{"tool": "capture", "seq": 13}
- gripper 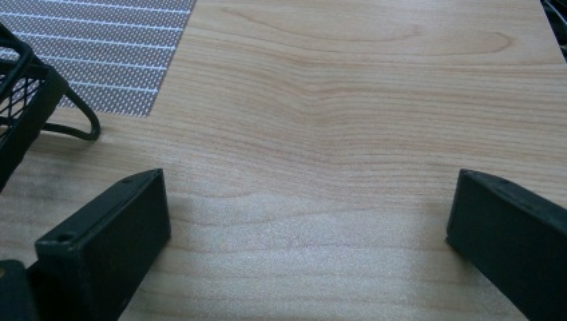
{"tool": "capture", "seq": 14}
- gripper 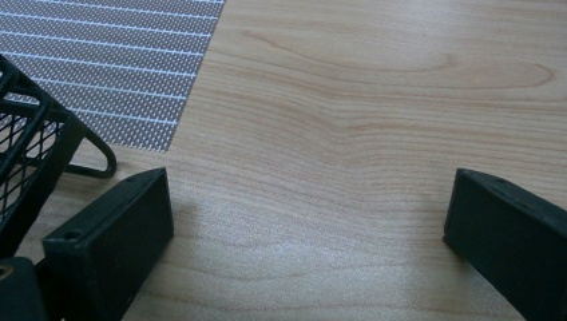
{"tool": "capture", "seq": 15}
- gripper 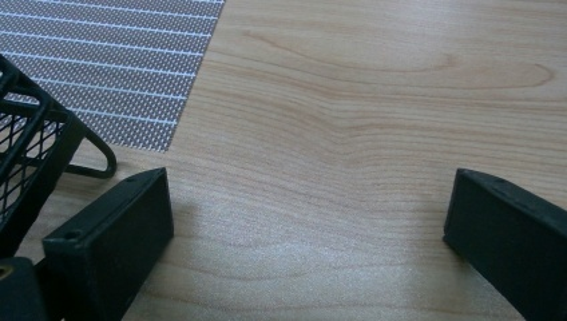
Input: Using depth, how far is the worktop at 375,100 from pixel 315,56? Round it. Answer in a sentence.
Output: The estimated distance from pixel 315,56 to the worktop at 375,100 is 3 cm.
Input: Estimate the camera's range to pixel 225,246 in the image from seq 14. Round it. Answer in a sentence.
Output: The range from the camera to pixel 225,246 in the image from seq 14 is 9 cm.
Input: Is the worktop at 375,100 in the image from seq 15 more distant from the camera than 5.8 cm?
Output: Yes
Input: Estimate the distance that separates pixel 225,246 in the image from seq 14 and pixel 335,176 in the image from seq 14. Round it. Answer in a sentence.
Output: The distance of pixel 225,246 in the image from seq 14 from pixel 335,176 in the image from seq 14 is about 5 cm.
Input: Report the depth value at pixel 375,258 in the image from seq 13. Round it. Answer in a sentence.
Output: In camera coordinates, pixel 375,258 in the image from seq 13 has a depth of 9 cm.
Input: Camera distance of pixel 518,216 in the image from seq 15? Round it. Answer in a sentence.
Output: The distance between the lens and pixel 518,216 in the image from seq 15 is 6 cm.
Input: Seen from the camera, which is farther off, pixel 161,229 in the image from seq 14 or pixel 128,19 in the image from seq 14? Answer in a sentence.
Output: Of pixel 161,229 in the image from seq 14 and pixel 128,19 in the image from seq 14, the one farther from the camera is pixel 128,19 in the image from seq 14.
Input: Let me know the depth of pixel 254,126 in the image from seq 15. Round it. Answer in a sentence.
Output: The distance from the camera to pixel 254,126 in the image from seq 15 is 11 cm.
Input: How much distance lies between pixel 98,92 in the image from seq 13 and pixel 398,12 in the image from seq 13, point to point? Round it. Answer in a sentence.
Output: The real-world distance between pixel 98,92 in the image from seq 13 and pixel 398,12 in the image from seq 13 is approximately 15 cm.
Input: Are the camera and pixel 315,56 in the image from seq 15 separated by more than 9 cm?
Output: Yes
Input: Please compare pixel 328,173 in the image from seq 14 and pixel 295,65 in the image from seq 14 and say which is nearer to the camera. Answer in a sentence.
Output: In the comparison between pixel 328,173 in the image from seq 14 and pixel 295,65 in the image from seq 14, the closer to the camera is pixel 328,173 in the image from seq 14.
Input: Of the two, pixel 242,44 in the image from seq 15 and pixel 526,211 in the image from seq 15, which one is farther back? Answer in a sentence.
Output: When pixel 242,44 in the image from seq 15 and pixel 526,211 in the image from seq 15 are compared by camera distance, the farther is pixel 242,44 in the image from seq 15.
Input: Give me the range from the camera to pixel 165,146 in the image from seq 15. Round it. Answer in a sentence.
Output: The distance between the camera and pixel 165,146 in the image from seq 15 comes out to 11 cm.
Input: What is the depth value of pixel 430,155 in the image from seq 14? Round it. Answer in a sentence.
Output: Measured from the camera, pixel 430,155 in the image from seq 14 is 11 cm away.
